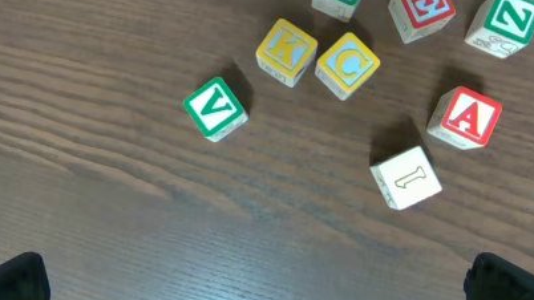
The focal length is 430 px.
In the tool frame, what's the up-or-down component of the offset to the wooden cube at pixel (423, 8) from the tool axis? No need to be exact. Up 2 cm
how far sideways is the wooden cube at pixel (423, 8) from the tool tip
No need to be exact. Right 11 cm
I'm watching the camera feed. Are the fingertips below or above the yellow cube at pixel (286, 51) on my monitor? Below
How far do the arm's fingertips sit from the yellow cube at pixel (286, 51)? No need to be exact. 20 cm
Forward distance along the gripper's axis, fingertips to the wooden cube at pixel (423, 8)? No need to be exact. 21 cm
